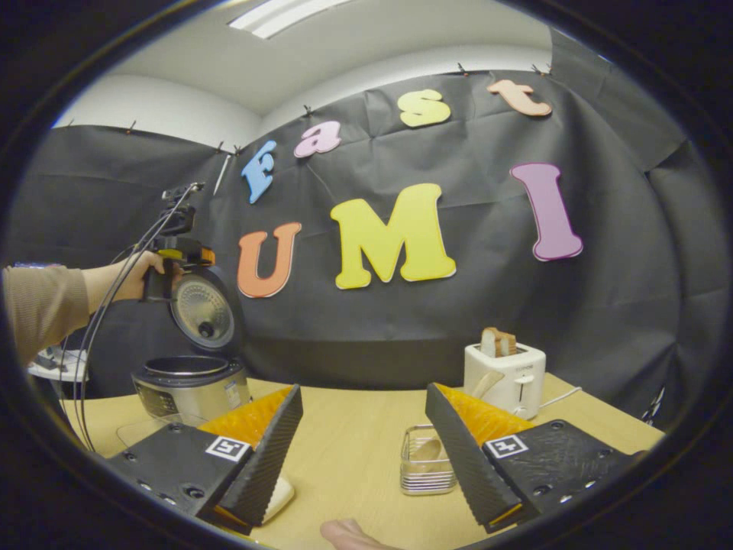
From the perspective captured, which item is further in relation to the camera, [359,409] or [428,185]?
[428,185]

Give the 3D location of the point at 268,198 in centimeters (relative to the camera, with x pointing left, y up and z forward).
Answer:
(43.1, 40.0, 102.5)

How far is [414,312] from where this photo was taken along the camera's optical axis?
0.667 metres

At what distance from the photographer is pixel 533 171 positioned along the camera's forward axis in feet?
1.837

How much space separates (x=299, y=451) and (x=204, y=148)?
175.8 cm

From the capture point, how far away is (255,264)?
95.4cm

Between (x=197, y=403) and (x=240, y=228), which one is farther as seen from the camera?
(x=240, y=228)

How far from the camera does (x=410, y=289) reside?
2.240ft

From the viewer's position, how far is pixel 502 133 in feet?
2.040

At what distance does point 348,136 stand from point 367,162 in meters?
0.224

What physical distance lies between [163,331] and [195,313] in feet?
2.071

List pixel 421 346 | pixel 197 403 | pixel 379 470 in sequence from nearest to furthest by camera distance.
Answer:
pixel 379 470 < pixel 197 403 < pixel 421 346

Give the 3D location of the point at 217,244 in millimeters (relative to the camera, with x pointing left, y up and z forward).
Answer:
(739, 194, 1095)

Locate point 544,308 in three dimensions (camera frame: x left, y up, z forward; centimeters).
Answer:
(-46.7, -8.4, 53.4)

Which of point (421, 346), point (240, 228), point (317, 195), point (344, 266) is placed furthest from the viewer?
point (240, 228)

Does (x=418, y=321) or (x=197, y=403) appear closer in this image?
(x=197, y=403)

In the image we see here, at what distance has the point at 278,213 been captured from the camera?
97.1 cm

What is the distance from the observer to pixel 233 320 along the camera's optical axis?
50.9 centimetres

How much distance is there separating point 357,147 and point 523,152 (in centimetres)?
60.3

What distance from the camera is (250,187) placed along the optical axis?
1.101m

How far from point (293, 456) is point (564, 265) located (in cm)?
77.8

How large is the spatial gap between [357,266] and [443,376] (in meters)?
0.439

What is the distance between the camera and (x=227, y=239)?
1.077m
